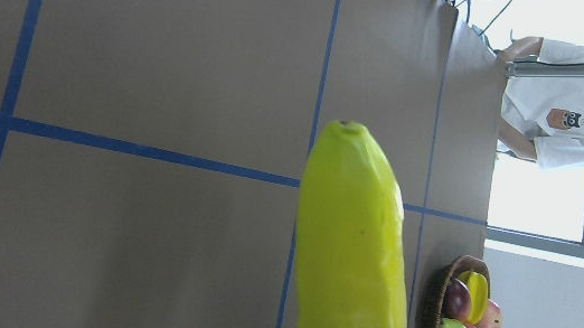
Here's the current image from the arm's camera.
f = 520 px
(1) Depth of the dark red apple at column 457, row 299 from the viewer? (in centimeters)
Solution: 96.0 cm.
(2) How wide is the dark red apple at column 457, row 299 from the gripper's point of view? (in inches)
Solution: 2.0 in.
